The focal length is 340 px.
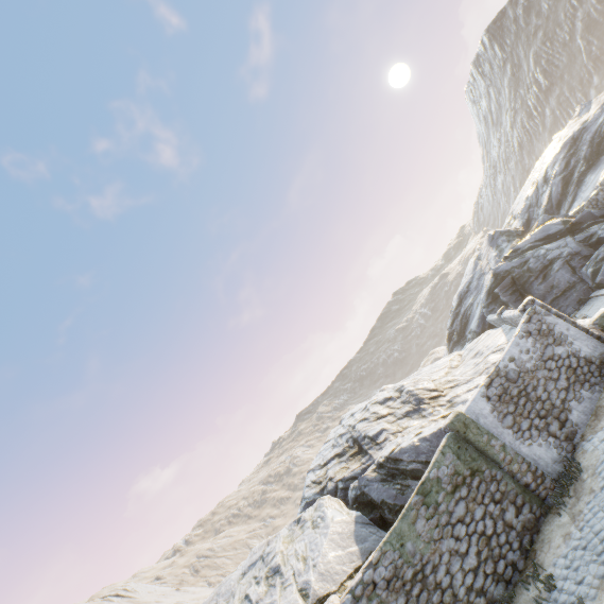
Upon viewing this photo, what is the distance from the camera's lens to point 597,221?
20.2 meters

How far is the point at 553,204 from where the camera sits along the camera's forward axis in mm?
27575

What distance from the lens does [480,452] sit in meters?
10.3

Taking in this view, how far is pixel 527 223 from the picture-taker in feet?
101

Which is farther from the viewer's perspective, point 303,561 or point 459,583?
point 303,561

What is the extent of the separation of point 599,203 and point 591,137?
411 inches

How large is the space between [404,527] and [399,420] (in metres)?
9.48

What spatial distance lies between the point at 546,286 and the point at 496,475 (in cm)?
1502

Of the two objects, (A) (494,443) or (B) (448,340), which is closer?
(A) (494,443)

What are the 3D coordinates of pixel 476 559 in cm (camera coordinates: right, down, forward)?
(453, 675, 894)

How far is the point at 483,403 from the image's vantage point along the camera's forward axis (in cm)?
1112

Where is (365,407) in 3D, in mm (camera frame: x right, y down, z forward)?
(4331, 7245, 23355)

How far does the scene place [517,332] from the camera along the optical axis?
41.2 ft

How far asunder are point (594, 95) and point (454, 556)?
4078 inches

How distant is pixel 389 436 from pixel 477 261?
20.9m

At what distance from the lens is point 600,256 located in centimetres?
1811

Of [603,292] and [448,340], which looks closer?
[603,292]

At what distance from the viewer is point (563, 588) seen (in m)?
7.37

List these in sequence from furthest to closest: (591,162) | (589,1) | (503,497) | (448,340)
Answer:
1. (589,1)
2. (448,340)
3. (591,162)
4. (503,497)

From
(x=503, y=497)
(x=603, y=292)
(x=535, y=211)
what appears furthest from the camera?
(x=535, y=211)

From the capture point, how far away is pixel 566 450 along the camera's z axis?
10.4 meters

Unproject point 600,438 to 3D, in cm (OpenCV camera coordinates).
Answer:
(836, 387, 977)

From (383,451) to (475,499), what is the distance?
5407 mm
